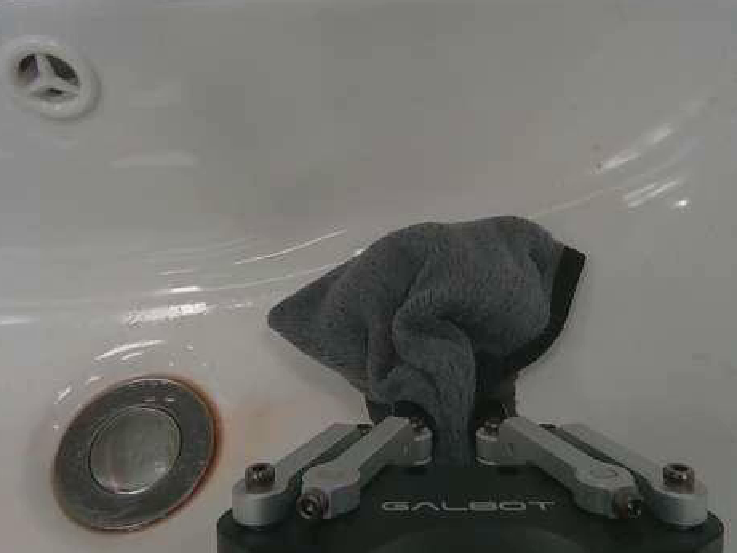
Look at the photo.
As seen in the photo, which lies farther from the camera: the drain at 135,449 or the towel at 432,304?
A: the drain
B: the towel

A: the drain

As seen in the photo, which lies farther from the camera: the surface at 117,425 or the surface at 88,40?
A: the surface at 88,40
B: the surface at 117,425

B: the surface at 117,425

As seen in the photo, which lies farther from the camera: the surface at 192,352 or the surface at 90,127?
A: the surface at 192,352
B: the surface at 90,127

A: the surface at 192,352

